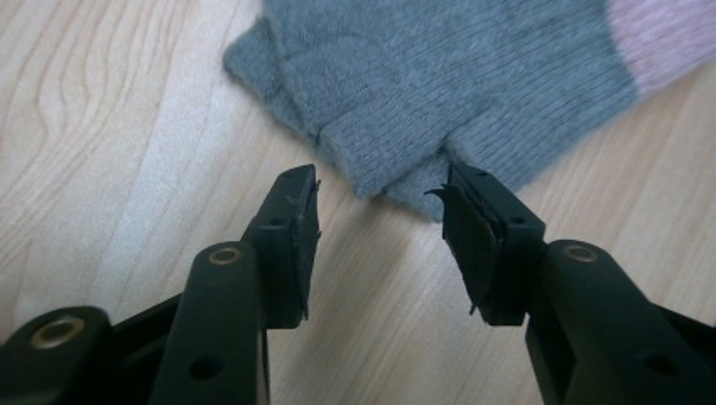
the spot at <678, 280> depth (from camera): 13.8 cm
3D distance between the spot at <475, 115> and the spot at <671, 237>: 9.5 cm
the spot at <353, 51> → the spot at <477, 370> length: 11.7 cm
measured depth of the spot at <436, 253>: 13.0 cm
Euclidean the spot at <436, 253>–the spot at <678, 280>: 9.5 cm
